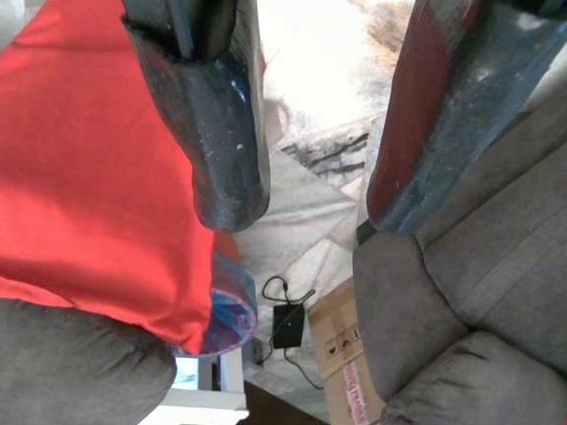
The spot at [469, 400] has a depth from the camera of 571 mm.
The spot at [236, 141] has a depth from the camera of 65 mm.
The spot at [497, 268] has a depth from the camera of 617 mm.
